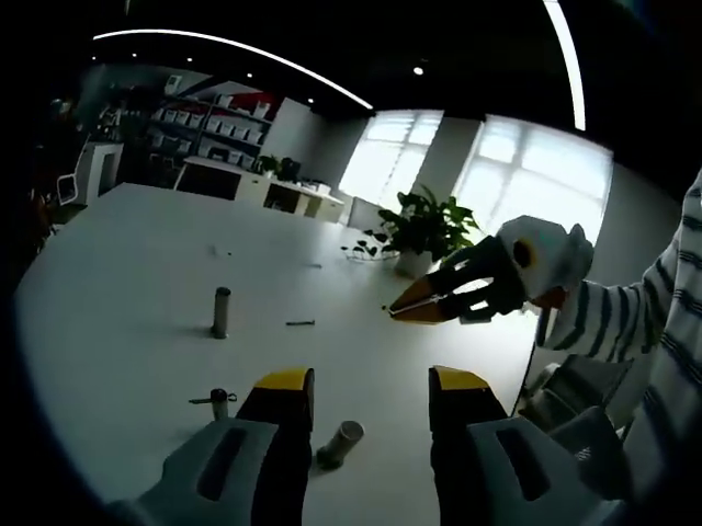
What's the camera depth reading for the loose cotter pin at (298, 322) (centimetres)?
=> 35.1 cm.
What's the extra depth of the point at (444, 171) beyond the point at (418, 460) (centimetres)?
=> 244.5 cm.
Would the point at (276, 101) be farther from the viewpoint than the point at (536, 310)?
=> Yep.
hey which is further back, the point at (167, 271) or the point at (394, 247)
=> The point at (394, 247).
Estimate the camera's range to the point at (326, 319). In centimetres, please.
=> 39.7 cm.
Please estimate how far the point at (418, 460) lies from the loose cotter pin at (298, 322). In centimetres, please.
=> 26.5 cm.
